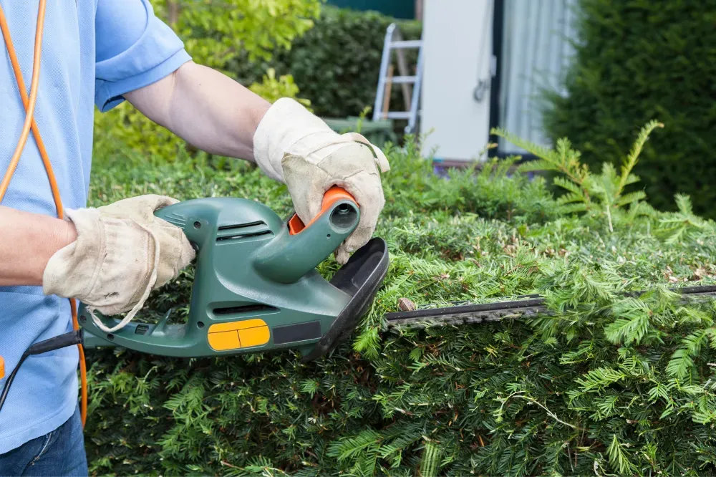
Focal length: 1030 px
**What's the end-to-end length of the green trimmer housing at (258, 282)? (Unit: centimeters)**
At its longest, the green trimmer housing at (258, 282) measures roughly 34.6 centimeters.

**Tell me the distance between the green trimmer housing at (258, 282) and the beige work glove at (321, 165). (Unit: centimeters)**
From the green trimmer housing at (258, 282) to the beige work glove at (321, 165) it is 14.7 centimeters.

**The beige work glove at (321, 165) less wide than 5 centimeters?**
no

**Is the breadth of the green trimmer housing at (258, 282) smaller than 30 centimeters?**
yes

